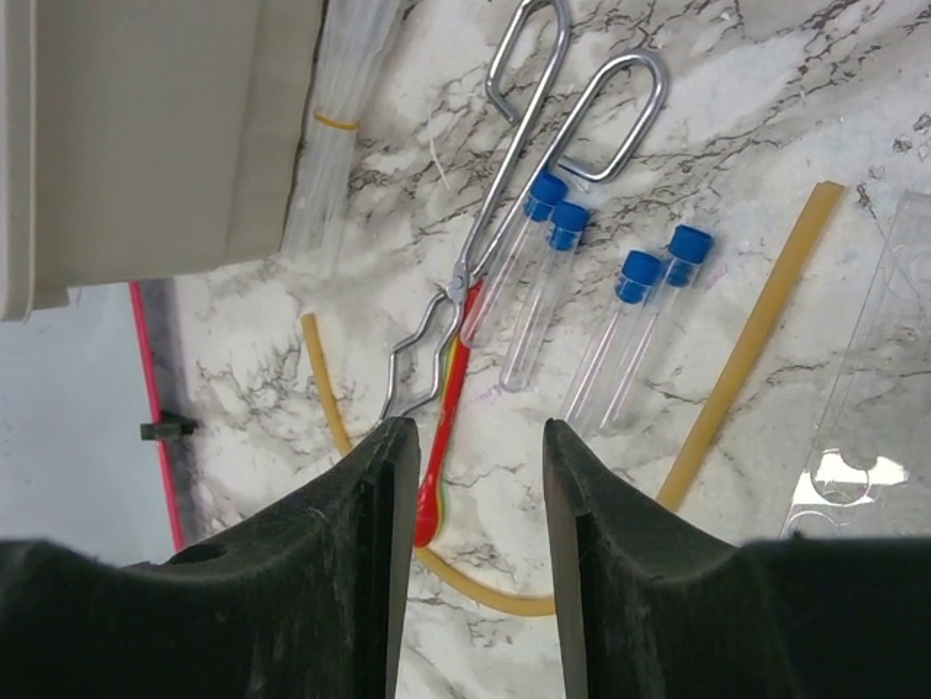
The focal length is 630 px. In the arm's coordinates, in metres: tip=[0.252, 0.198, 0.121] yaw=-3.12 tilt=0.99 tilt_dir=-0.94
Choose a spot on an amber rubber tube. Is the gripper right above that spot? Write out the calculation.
Amber rubber tube: pixel (755, 344)
Where the gripper would land: (682, 378)
Error right in the image ~ 0.025 m
Error up in the image ~ 0.013 m
Image right, in the arm's axes = (cos(yaw), sin(yaw)) = (cos(-3.12), sin(-3.12)) = (-1.000, -0.022)
Image up, in the arm's axes = (-sin(yaw), cos(yaw)) = (0.022, -1.000)
Move = error right * image right + error up * image up = 0.025 * (-1.000, -0.022) + 0.013 * (0.022, -1.000) = (-0.025, -0.014) m
Goal = tip + move = (0.252, 0.198) + (-0.025, -0.014) = (0.227, 0.184) m
Distance to move = sqrt((-0.025)**2 + (-0.014)**2) = 0.029 m
Lined up (within 0.02 m)? 0.029 >= 0.02, so no
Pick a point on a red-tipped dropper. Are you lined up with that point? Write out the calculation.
Red-tipped dropper: pixel (447, 423)
Where the gripper would land: (682, 378)
Error right in the image ~ -0.118 m
Error up in the image ~ -0.032 m
Image right, in the arm's axes = (cos(yaw), sin(yaw)) = (cos(-3.12), sin(-3.12)) = (-1.000, -0.022)
Image up, in the arm's axes = (-sin(yaw), cos(yaw)) = (0.022, -1.000)
Move = error right * image right + error up * image up = -0.118 * (-1.000, -0.022) + (-0.032) * (0.022, -1.000) = (0.117, 0.035) m
Goal = tip + move = (0.252, 0.198) + (0.117, 0.035) = (0.369, 0.233) m
Distance to move = sqrt(0.117**2 + 0.035**2) = 0.122 m
Lined up (within 0.02 m)? 0.122 >= 0.02, so no
